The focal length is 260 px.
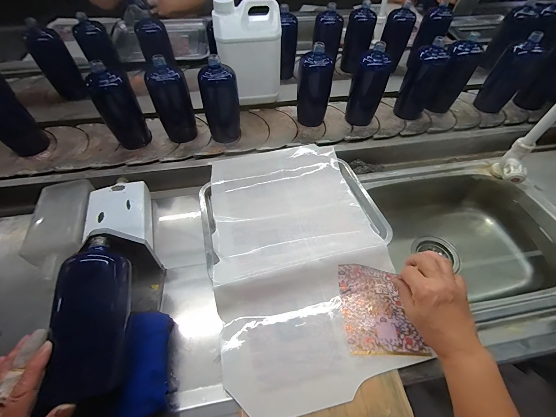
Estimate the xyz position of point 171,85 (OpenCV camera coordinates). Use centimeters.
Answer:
(-23.3, -26.9, 57.5)

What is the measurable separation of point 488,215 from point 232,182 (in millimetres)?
622

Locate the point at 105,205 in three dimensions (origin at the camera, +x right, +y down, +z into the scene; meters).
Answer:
(-0.339, -0.005, 0.516)

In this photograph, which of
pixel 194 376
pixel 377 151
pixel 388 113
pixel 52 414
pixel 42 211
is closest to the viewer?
pixel 52 414

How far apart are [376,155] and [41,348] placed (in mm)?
692

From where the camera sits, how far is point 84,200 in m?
0.537

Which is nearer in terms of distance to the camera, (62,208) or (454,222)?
(62,208)

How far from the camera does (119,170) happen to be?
59.9 centimetres

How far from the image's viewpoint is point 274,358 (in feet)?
1.260

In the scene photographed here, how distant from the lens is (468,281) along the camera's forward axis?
24.37 inches

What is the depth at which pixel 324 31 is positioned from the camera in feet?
2.497

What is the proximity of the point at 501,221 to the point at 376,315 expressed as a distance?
17.64 inches

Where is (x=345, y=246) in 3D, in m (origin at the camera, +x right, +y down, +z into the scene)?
(0.124, 0.070, 0.480)

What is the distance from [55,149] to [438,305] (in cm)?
87.2

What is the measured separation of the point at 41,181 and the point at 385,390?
76.1 centimetres

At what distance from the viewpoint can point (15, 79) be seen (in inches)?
32.90

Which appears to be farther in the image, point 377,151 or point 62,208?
point 377,151

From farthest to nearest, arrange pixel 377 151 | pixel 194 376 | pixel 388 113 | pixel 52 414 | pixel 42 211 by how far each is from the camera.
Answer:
pixel 388 113, pixel 377 151, pixel 42 211, pixel 194 376, pixel 52 414

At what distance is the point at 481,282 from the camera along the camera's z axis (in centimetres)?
60.7

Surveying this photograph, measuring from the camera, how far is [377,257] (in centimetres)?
46.8

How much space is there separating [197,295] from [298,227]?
0.223m

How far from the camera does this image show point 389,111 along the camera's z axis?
75.8 cm

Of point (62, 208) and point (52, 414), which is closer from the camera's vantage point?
point (52, 414)
